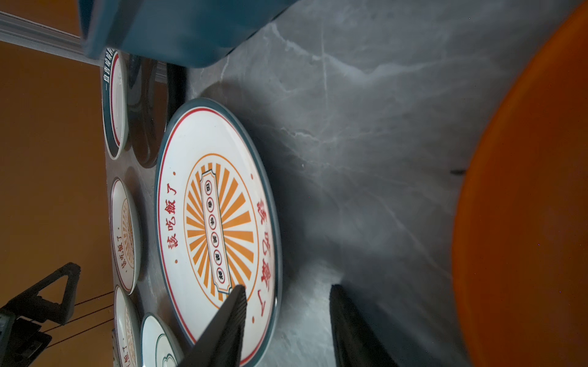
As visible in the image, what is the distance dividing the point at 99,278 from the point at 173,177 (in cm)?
59.9

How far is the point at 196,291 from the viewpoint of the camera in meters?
0.18

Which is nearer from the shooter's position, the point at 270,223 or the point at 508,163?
the point at 508,163

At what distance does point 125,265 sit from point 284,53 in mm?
452

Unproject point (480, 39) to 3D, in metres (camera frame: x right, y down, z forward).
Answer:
(0.058, -0.039, 0.062)

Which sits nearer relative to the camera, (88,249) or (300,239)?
(300,239)

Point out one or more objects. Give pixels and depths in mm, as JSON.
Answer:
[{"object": "orange plate", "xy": [524, 222], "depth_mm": 52}]

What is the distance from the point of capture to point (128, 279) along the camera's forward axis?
1.167 ft

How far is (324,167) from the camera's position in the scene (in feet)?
0.33

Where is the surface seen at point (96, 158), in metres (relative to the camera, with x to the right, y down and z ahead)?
(-0.510, -0.048, 0.553)

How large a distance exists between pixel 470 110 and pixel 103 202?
747mm

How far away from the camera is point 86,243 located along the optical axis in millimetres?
534

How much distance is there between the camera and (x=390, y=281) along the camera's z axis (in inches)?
3.23

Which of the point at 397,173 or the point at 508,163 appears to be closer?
the point at 508,163

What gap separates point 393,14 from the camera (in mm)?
78

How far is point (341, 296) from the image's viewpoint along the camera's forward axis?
8.2 centimetres

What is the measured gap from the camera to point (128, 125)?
0.928 feet

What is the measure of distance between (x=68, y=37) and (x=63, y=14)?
0.09 meters
